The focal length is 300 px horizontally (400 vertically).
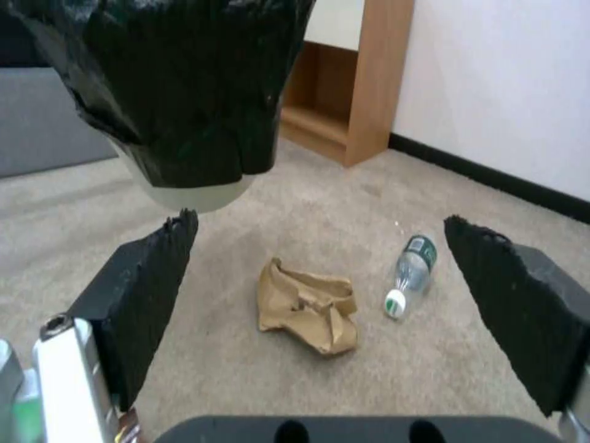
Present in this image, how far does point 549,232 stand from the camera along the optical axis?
0.811 metres

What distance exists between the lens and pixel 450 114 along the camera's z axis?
105.3cm

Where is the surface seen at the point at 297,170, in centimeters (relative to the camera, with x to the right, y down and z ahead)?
(0.6, -12.4, 94.2)

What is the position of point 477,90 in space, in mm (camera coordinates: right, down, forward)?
(602, -328, 986)

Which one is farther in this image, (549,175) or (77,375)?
(549,175)

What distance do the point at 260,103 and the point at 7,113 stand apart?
76.6 cm

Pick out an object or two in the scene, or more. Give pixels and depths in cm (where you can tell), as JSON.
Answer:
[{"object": "crumpled tan paper bag", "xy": [305, 306], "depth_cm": 44.4}, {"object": "small clear bottle", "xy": [411, 270]}]

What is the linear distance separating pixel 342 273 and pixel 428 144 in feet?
2.424

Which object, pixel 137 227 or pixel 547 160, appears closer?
pixel 137 227

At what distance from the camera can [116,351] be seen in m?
0.073

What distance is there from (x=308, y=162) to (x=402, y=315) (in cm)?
57.0

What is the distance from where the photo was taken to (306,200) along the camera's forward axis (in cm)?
79.5

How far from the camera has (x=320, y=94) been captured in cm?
135.8

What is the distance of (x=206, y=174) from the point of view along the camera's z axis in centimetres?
26.4

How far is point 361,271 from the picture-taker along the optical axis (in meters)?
0.597

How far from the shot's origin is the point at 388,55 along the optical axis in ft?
3.336

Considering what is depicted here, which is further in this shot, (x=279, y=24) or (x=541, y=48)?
(x=541, y=48)

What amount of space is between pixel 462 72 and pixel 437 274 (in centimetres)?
65.8
